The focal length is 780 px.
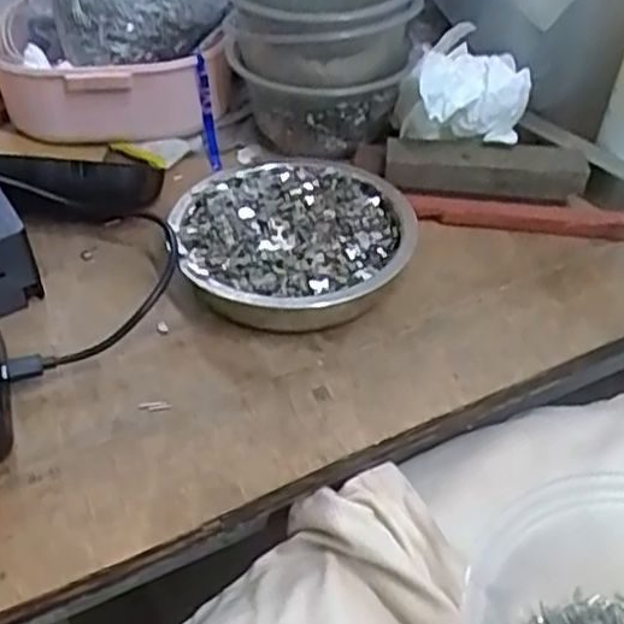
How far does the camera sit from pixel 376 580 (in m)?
0.312

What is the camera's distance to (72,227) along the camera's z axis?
0.435m

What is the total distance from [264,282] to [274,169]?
8.4cm

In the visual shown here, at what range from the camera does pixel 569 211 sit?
1.433 feet

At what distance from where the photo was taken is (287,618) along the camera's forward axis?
1.009 ft

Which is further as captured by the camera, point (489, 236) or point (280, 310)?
point (489, 236)

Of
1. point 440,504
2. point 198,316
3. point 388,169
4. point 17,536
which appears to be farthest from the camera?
point 388,169

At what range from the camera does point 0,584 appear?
28.6 centimetres

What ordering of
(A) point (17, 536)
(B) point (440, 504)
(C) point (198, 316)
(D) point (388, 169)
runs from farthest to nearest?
(D) point (388, 169), (C) point (198, 316), (B) point (440, 504), (A) point (17, 536)

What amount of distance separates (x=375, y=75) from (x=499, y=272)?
13.0cm

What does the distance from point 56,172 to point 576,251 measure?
0.290 meters

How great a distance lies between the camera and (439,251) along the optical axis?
1.385 feet

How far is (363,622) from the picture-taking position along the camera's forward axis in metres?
0.308

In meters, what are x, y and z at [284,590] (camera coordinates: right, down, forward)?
(-0.011, 0.114, 0.322)

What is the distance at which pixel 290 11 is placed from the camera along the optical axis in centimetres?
39.6

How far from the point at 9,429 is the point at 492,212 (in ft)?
0.896

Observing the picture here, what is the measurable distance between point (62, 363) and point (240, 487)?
103 millimetres

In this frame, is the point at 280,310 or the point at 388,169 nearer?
the point at 280,310

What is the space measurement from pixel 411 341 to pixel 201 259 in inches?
4.29

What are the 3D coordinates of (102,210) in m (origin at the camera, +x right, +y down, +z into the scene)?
(-0.116, -0.057, 0.433)

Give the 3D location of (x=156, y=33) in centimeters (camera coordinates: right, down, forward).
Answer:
(-9.2, -16.5, 46.2)

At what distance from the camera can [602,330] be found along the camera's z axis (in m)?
0.381
